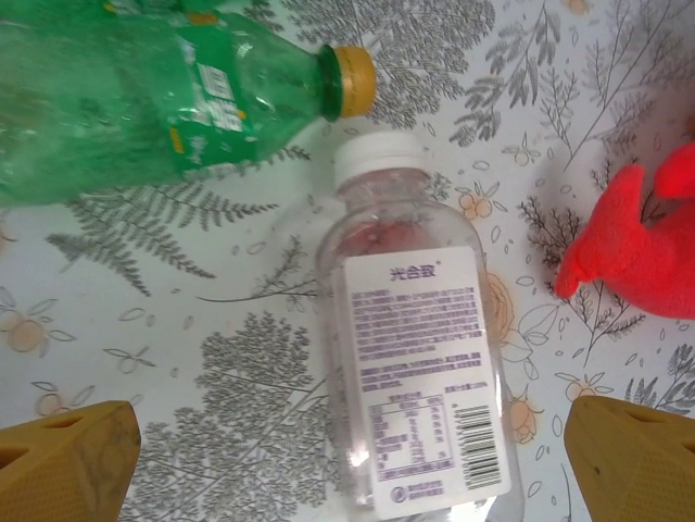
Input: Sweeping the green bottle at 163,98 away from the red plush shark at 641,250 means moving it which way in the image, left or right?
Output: left
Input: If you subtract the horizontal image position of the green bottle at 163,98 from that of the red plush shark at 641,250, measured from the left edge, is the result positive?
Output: yes
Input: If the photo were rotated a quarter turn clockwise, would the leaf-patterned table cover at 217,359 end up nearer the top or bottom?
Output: top
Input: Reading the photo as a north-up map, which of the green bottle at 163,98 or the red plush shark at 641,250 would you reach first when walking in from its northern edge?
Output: the green bottle
